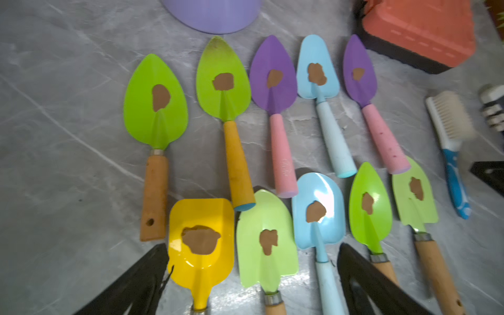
Give the brown soil blob's coordinates in the camera frame, in meters, with axes x right, y up, z backward.
[-0.054, -0.086, -0.193]
